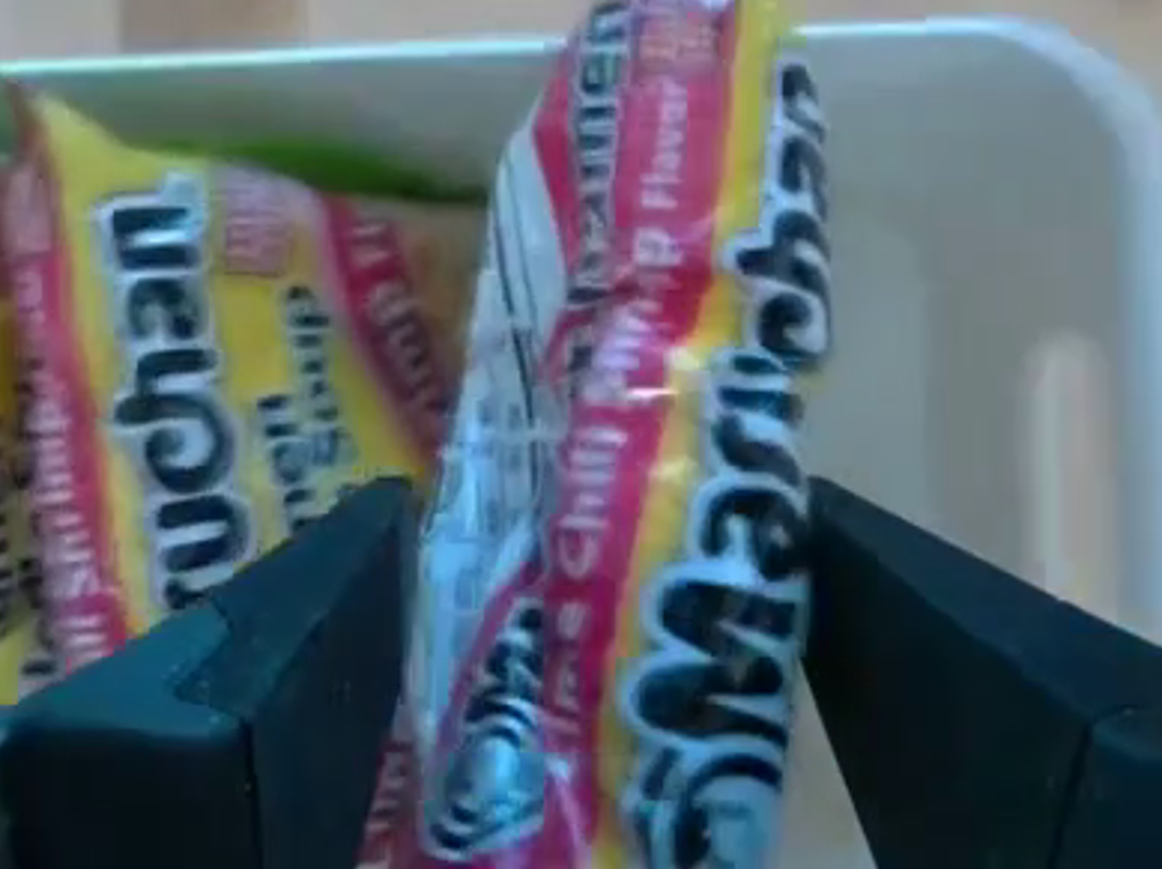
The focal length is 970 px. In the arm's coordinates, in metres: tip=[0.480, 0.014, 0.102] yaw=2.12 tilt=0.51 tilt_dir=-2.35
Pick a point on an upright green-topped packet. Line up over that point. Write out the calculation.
Upright green-topped packet: pixel (631, 395)
Where the gripper would land: (594, 513)
Offset right in the image ~ 0.005 m
Offset up in the image ~ 0.011 m
Image right, in the arm's axes = (cos(yaw), sin(yaw)) = (cos(2.12), sin(2.12)) = (-0.522, 0.853)
Image up, in the arm's axes = (-sin(yaw), cos(yaw)) = (-0.853, -0.522)
Move = offset right * image right + offset up * image up = 0.005 * (-0.522, 0.853) + 0.011 * (-0.853, -0.522) = (-0.012, -0.001) m
Target = tip + move = (0.480, 0.014) + (-0.012, -0.001) = (0.468, 0.013) m
Length of the move = sqrt((-0.012)**2 + (-0.001)**2) = 0.012 m
Already lined up (within 0.02 m)? 0.012 < 0.02, so yes
